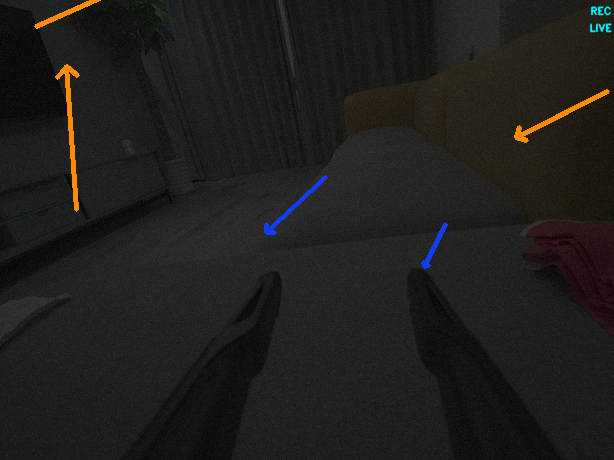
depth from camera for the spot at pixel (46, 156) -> 8.0 feet
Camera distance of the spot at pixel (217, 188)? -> 11.2 feet
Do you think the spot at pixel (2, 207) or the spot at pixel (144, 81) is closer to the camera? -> the spot at pixel (2, 207)
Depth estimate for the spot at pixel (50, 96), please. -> 8.0 feet
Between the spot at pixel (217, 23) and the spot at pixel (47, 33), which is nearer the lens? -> the spot at pixel (47, 33)
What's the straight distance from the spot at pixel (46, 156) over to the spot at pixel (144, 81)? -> 3.9 feet
